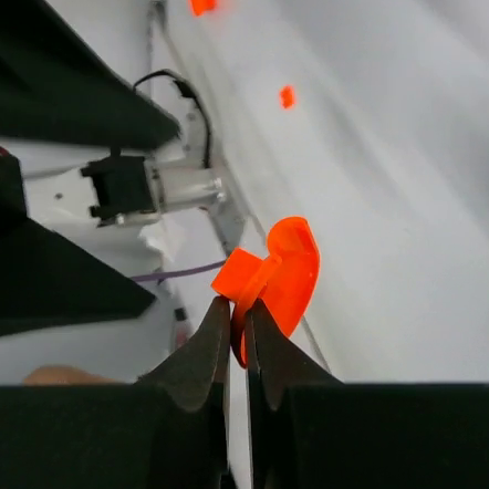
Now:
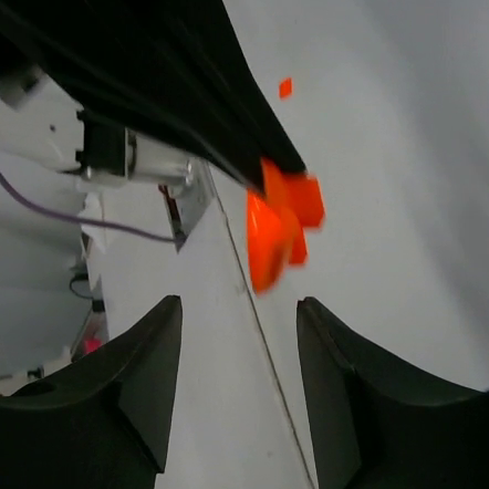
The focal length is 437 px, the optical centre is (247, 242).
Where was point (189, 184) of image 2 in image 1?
[224, 199]
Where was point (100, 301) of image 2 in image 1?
[180, 309]
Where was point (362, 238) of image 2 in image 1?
[398, 274]
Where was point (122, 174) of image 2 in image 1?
[153, 210]
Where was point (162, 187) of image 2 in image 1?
[200, 204]
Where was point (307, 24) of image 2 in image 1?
[292, 21]
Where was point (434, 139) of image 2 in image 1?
[457, 162]
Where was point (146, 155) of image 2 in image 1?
[172, 183]
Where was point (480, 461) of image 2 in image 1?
on the gripper
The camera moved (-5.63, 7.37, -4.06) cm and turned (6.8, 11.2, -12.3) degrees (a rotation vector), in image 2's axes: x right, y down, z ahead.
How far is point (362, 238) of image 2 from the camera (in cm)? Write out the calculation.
In image 1: (398, 274)
Lens distortion: small
Corrected for the turn = (398, 274) rotated by (-6.8, -11.2, 12.3) degrees = (295, 346)
Disparity in y = 346 - 238 = 108 px
Pixels from centre = 346 - 242 = 104 px
Depth = (focal length × move down - pixels from centre × move ahead) / disparity = (437 × 7.37 - 104 × (-4.06)) / 108 = (3220.69 - (-422.24)) / 108 = 3642.93 / 108 = 33.7 cm
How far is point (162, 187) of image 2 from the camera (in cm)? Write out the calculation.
In image 1: (200, 204)
Lens distortion: small
Corrected for the turn = (200, 204) rotated by (-6.8, -11.2, 12.3) degrees = (116, 236)
Disparity in y = 236 - 187 = 49 px
Pixels from centre = 236 - 242 = -6 px
Depth = (focal length × move down - pixels from centre × move ahead) / disparity = (437 × 7.37 - (-6) × (-4.06)) / 49 = (3220.69 - 24.36) / 49 = 3196.33 / 49 = 65.2 cm
